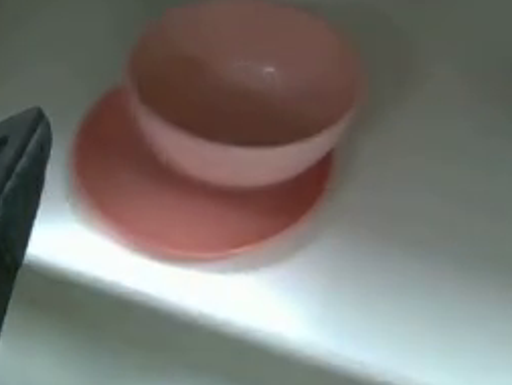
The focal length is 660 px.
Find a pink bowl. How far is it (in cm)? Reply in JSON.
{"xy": [243, 88], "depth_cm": 44.0}
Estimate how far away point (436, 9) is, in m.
0.53
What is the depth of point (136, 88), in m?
0.38
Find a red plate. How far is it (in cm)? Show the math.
Position in the image: (185, 219)
Edge pixels: (74, 154), (300, 222)
Size in pixels = sqrt((300 - 74)^2 + (222 - 154)^2) = 236 px
Real size ≈ 14.9 cm
Depth = focal length * real size / size in pixels = 660 * 14.9 / 236 = 41.7 cm
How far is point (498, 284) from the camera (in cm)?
37.7
